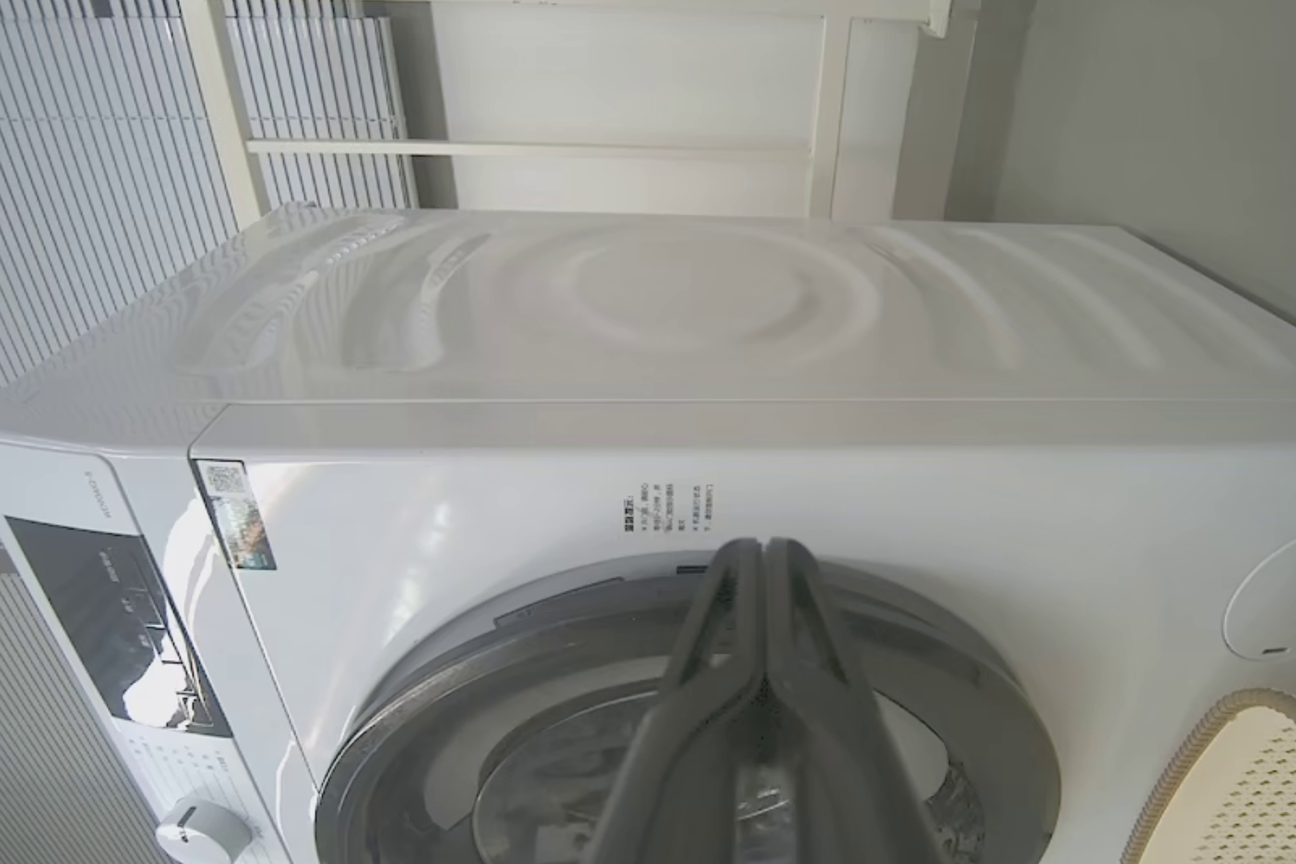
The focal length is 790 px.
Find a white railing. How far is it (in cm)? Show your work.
Pixel: (833, 0)
Edges: (188, 40), (849, 40)
Apparent size = 849 - 188 = 661 px
Real size: about 89.8 cm
Distance = focal length * real size / apparent size = 790 * 89.8 / 661 = 107.3 cm
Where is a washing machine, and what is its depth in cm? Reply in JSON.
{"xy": [374, 480], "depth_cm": 39.3}
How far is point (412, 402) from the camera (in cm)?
41.8
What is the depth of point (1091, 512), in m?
0.44
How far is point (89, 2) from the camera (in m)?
1.15
